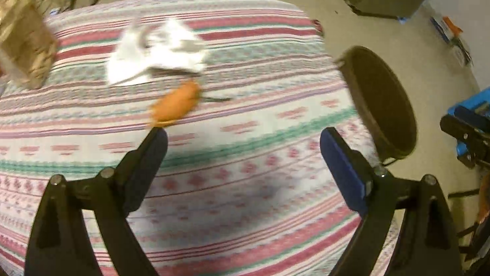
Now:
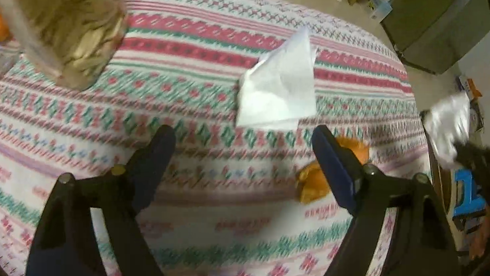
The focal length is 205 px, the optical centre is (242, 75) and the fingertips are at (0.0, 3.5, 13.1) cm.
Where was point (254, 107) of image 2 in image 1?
[116, 71]
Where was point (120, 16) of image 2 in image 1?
[52, 43]
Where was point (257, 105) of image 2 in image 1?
[117, 69]
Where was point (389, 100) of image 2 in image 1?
[265, 45]
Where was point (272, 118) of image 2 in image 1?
[128, 75]
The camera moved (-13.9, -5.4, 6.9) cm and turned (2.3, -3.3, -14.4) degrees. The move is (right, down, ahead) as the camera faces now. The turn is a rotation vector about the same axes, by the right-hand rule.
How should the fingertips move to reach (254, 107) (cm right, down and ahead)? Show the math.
Same point in image 1: (116, 71)
Lens distortion: too large to triangulate
Depth by eye ~ 14.2 cm
Right of the camera = (x - centre x) * depth / focal length = (254 - 242) * 14.2 / 205 = 0.8 cm
Down from the camera = (y - centre y) * depth / focal length = (107 - 75) * 14.2 / 205 = 2.2 cm
From the fingertips = (right, down, depth) - fingertips = (0.8, 2.2, 14.2) - (0.0, 3.5, 13.1) = (0.8, -1.3, 1.1) cm
If I closed now, would that point be between the fingertips? maybe
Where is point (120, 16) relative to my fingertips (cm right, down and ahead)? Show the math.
Same point in image 1: (52, 43)
Lens distortion: too large to triangulate
Depth by eye ~ 13.6 cm
Right of the camera ~ -9.7 cm
Down from the camera ~ -4.6 cm
From the fingertips = (right, down, depth) - fingertips = (-9.7, -4.6, 13.6) - (0.0, 3.5, 13.1) = (-9.7, -8.1, 0.5) cm
If I closed now, would that point be between the fingertips? no
